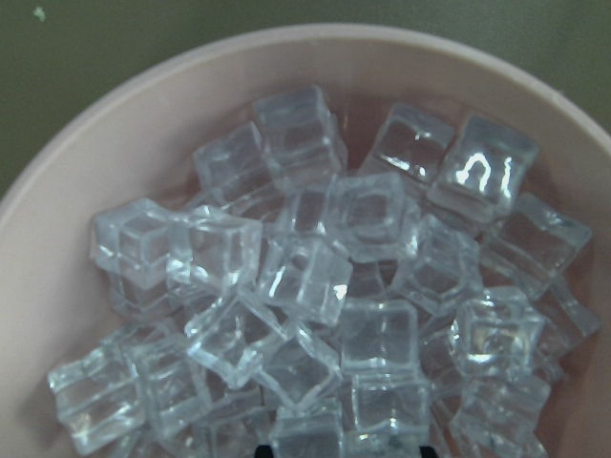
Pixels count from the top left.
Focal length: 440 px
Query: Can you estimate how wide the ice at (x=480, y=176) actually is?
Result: roughly 2.2 centimetres
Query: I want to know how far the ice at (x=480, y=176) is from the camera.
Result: The ice at (x=480, y=176) sits about 12.9 centimetres away.
